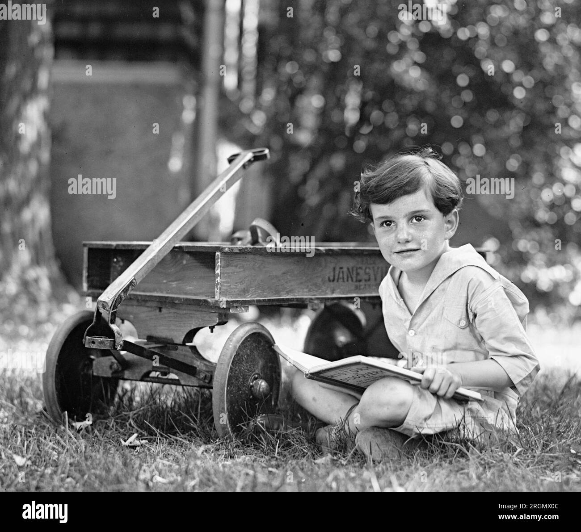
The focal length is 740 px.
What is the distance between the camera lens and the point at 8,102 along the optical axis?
5.79 metres

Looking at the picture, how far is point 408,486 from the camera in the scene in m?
2.29

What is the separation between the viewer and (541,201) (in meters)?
7.65

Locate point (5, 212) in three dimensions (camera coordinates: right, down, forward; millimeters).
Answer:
(-2251, -424, 5820)

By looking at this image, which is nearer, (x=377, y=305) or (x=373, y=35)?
(x=377, y=305)

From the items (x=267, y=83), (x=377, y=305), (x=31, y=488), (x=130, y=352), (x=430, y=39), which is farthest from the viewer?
(x=267, y=83)

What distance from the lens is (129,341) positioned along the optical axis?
2932mm

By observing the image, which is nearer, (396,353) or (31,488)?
(31,488)

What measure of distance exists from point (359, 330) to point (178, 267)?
4.99 ft

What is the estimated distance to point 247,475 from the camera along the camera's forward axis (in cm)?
247

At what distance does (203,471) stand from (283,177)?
6.10 metres

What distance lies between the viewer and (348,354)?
4.14 meters

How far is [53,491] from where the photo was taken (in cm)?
232

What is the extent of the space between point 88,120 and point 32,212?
264 cm

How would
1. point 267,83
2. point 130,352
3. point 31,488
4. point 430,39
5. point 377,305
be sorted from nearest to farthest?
point 31,488 → point 130,352 → point 377,305 → point 430,39 → point 267,83

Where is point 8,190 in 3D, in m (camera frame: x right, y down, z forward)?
(-2.24, -0.60, 5.84)

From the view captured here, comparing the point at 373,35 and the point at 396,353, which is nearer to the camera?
the point at 396,353

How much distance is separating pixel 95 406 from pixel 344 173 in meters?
4.77

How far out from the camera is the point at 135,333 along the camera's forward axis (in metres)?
5.43

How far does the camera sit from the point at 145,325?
3.20m

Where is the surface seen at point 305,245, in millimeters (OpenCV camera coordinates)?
(68, -94, 3359)

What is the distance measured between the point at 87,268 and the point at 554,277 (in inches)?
234

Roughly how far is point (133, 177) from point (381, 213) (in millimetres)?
5911
